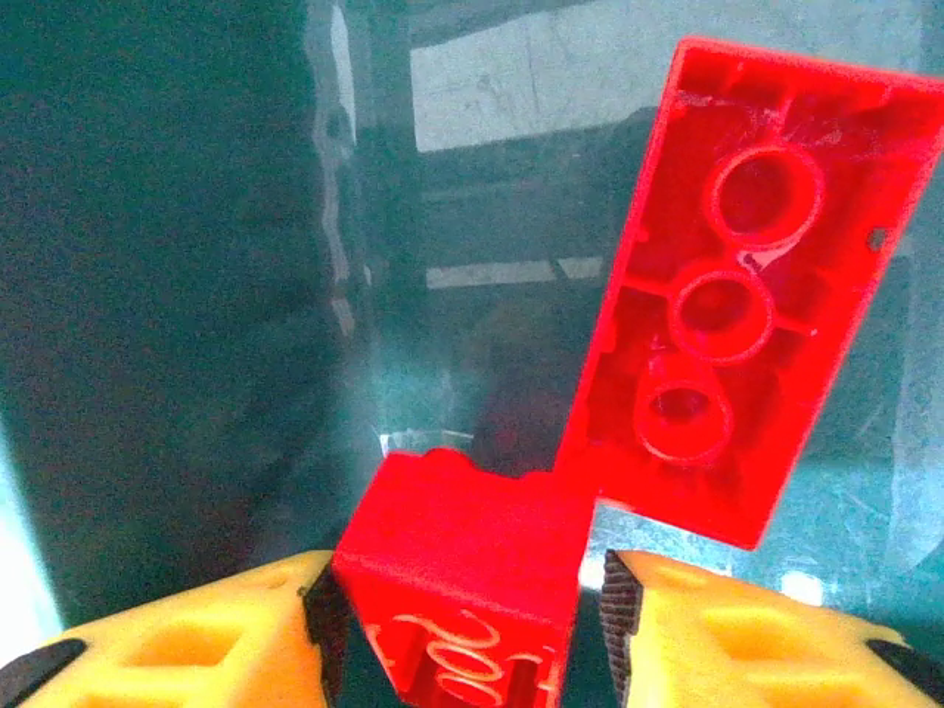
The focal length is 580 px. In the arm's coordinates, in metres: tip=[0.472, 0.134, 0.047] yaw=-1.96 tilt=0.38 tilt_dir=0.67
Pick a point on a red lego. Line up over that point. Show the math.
Red lego: at (788, 168)
Where the gripper would land: (476, 579)
Gap right in the image ~ 0.039 m
Gap up in the image ~ 0.063 m
Image right, in the arm's axes = (cos(yaw), sin(yaw)) = (cos(-1.96), sin(-1.96)) = (-0.379, -0.925)
Image up, in the arm's axes = (-sin(yaw), cos(yaw)) = (0.925, -0.379)
Move = gap right * image right + gap up * image up = 0.039 * (-0.379, -0.925) + 0.063 * (0.925, -0.379) = (0.043, -0.060) m
New position = tip + move = (0.472, 0.134) + (0.043, -0.060) = (0.515, 0.074) m
Length of the move = sqrt(0.043**2 + (-0.060)**2) = 0.074 m
Already lined up (within 0.02 m)? 0.074 >= 0.02, so no
